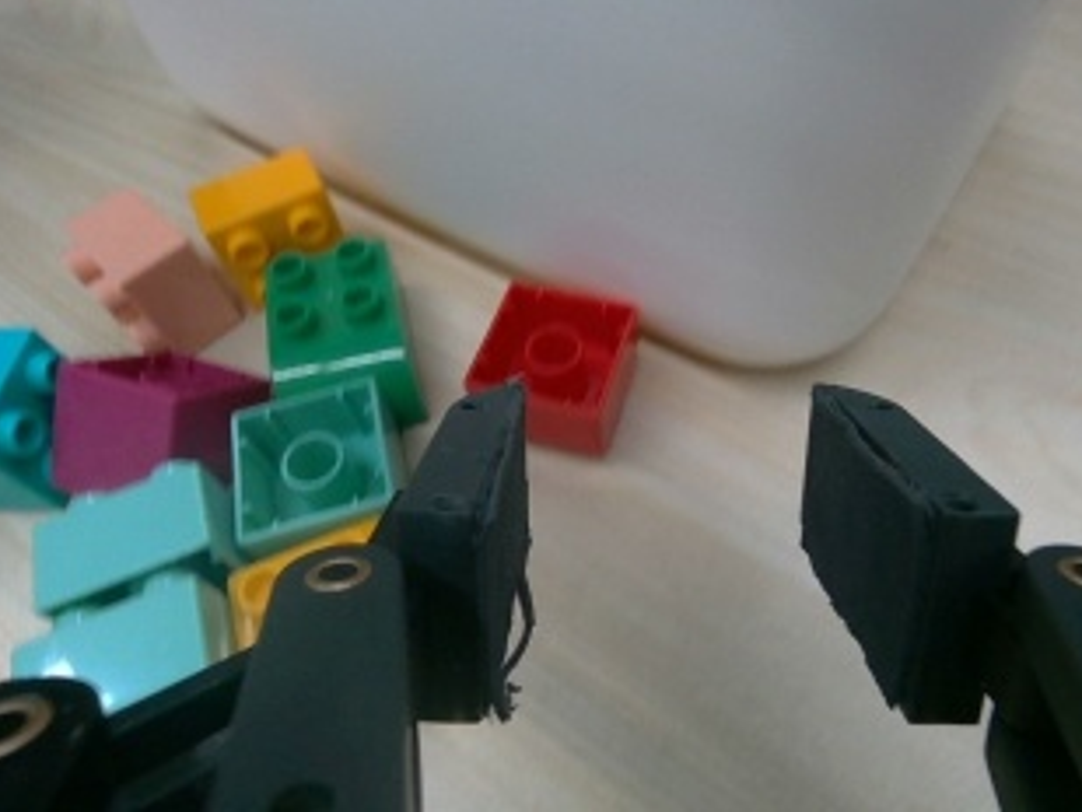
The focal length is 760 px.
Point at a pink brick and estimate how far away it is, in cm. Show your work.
Position in the image: (162, 288)
Endpoints: (112, 310), (187, 242)
Apparent span = sqrt((187 - 112)^2 + (310 - 242)^2) = 101 px
Actual span: about 2.4 cm
Depth = focal length * actual span / apparent span = 760 * 2.4 / 101 = 18.1 cm
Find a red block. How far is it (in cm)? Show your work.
Position in the image: (145, 407)
Endpoints: (54, 428), (228, 415)
Apparent span = sqrt((228 - 54)^2 + (428 - 415)^2) = 174 px
Actual span: about 3.7 cm
Depth = focal length * actual span / apparent span = 760 * 3.7 / 174 = 16.2 cm
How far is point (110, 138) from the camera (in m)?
0.258
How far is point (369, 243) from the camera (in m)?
0.190
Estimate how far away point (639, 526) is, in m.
0.170
